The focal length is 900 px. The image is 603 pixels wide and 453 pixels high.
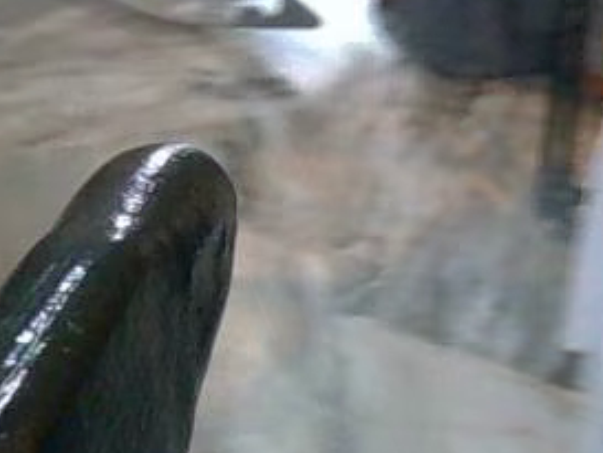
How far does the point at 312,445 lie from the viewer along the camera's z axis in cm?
98.9

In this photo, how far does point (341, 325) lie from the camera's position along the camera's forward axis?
1.10 meters

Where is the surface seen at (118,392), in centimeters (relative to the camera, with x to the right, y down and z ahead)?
(-1.4, 1.3, 7.4)

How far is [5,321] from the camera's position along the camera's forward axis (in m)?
0.07

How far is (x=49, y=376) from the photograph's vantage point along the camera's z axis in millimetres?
67

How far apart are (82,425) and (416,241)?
1142 mm

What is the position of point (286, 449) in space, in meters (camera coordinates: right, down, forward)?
(-0.012, 0.234, 0.989)

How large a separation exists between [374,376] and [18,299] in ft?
3.25

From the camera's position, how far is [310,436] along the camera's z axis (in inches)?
39.22

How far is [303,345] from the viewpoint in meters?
1.09

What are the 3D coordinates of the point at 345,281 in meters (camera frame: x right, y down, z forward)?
(0.058, 0.069, 1.161)

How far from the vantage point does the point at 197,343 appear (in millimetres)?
93

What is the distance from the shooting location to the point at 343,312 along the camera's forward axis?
112.2 centimetres

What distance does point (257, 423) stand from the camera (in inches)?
40.13

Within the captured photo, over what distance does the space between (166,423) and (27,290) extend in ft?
0.06
